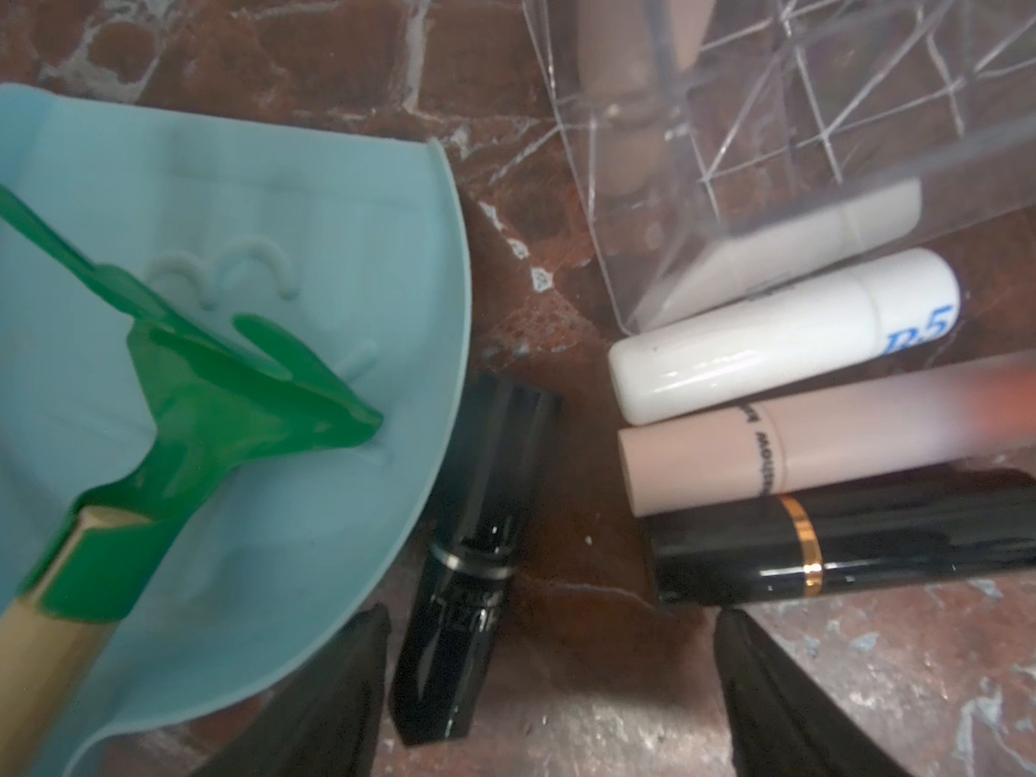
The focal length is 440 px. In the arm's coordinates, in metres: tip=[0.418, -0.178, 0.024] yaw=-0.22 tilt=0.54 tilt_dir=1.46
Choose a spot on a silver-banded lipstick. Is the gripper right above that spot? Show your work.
Silver-banded lipstick: pixel (467, 552)
Going straight down, the gripper lands at: (551, 608)
Gap right in the picture ≈ -0.016 m
Gap up in the picture ≈ 0.018 m
Picture right, in the arm's axes = (cos(yaw), sin(yaw)) = (cos(-0.22), sin(-0.22)) = (0.976, -0.218)
Picture up, in the arm's axes = (-sin(yaw), cos(yaw)) = (0.218, 0.976)
Move = gap right × picture right + gap up × picture up = -0.016 × (0.976, -0.218) + 0.018 × (0.218, 0.976) = (-0.012, 0.021) m
Goal = tip + move = (0.418, -0.178) + (-0.012, 0.021) = (0.406, -0.157) m
Length of the move = √((-0.012)² + 0.021²) = 0.024 m
Lined up (within 0.02 m)? 0.024 ≥ 0.02, so no
